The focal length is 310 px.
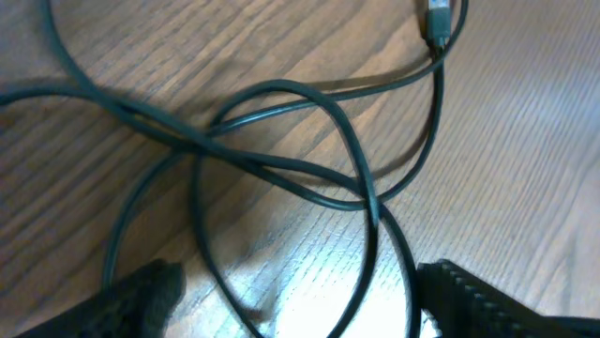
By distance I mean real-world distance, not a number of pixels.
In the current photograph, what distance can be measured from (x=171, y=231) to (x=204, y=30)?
9.8cm

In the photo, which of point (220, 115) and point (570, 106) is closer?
point (220, 115)

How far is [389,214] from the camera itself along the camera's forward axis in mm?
172

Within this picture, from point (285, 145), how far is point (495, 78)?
0.540ft

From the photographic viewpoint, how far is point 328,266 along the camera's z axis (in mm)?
158

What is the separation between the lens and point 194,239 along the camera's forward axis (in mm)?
138

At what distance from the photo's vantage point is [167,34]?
14.3 centimetres

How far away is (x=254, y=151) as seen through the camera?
5.96 inches

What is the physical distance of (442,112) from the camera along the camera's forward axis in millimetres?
194

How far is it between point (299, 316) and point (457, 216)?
11.5 centimetres

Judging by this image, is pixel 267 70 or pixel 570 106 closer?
pixel 267 70

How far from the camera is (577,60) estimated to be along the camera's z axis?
24.7 centimetres

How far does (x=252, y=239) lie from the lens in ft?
0.48

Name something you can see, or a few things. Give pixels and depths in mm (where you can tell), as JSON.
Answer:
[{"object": "black cables", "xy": [281, 169]}, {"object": "table", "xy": [524, 141], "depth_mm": 217}]

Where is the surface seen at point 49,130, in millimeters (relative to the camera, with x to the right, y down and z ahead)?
(-104, -16, 124)

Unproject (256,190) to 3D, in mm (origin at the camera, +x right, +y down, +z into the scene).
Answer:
(-22, 10, 150)

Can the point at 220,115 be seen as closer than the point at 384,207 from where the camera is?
Yes
